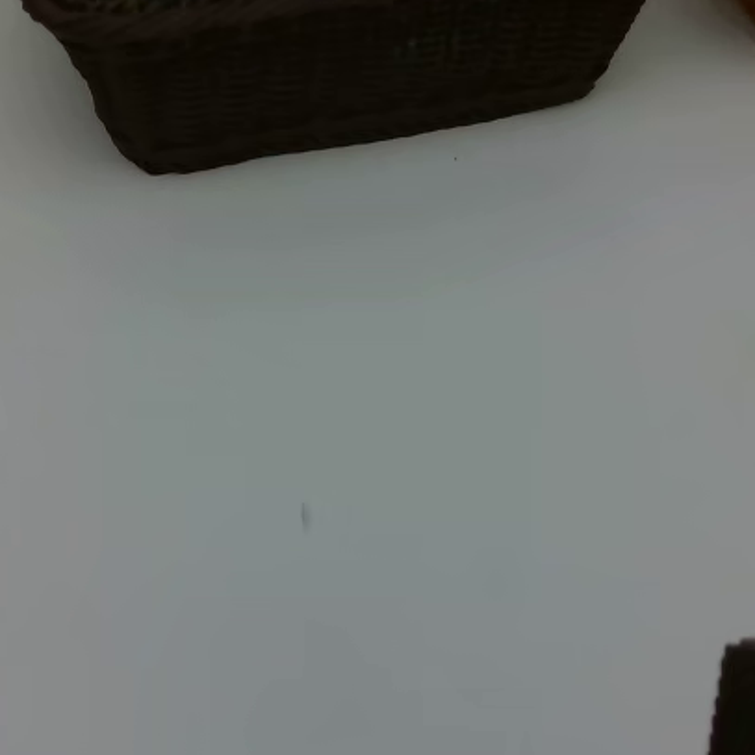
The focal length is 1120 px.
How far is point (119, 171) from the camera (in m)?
0.532
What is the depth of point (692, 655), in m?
0.388
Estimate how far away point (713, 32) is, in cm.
59.9
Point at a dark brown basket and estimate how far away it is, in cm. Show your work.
Location: (429, 41)
Endpoints: (73, 63), (607, 63)
Span in the image = 607 - 73 = 534 px
Physical span ≈ 24.7 cm
Distance from the camera = focal length * physical span / span in the image = 1120 * 24.7 / 534 = 51.8 cm
